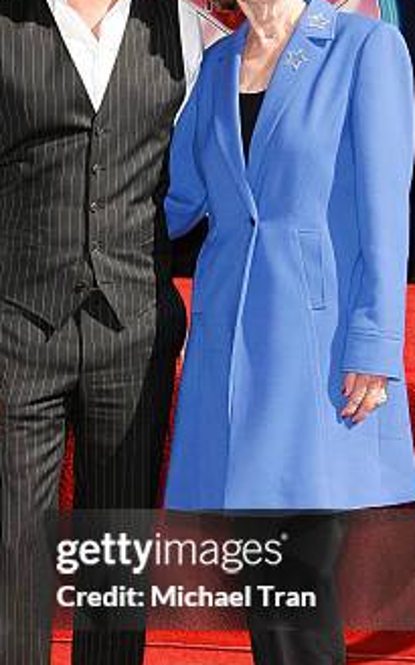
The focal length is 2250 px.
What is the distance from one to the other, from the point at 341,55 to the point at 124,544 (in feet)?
3.07

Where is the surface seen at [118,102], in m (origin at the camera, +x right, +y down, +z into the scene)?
(-0.15, -0.40, 3.87)

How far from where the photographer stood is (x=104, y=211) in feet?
12.7

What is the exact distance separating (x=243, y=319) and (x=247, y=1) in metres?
0.54

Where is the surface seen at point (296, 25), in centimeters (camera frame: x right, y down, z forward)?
(15, -52, 379)

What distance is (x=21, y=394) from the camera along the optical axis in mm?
3902

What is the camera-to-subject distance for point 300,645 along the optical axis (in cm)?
382

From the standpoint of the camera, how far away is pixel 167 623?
413cm

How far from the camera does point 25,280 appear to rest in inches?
154

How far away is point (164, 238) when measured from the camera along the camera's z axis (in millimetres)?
3990

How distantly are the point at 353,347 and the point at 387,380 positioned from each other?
99mm

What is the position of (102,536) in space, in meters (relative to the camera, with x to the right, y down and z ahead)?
(-0.19, 0.36, 3.99)

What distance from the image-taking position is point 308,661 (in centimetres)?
383

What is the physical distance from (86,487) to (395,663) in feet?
4.50

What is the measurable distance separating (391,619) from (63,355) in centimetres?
165

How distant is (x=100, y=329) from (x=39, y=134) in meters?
0.35

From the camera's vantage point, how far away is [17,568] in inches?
156

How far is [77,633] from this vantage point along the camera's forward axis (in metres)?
4.00
